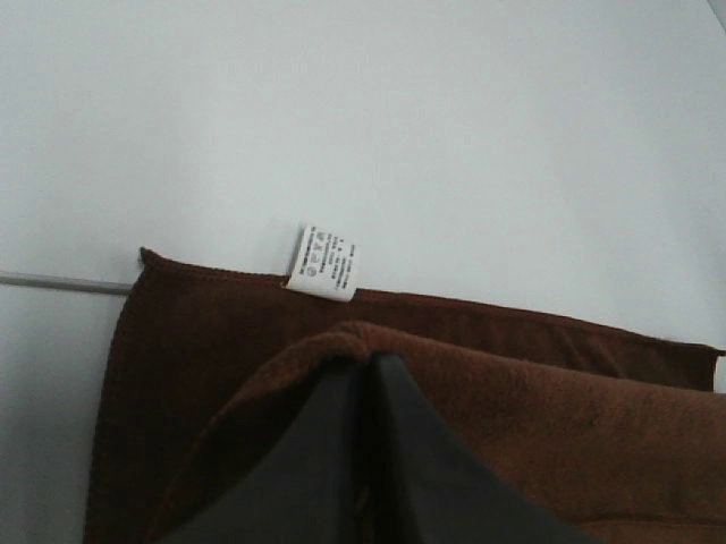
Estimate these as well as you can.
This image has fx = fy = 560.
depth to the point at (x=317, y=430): 9 cm
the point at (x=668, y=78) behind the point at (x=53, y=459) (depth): 35 cm
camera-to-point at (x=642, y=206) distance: 38 cm
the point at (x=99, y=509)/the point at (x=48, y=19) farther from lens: the point at (x=48, y=19)
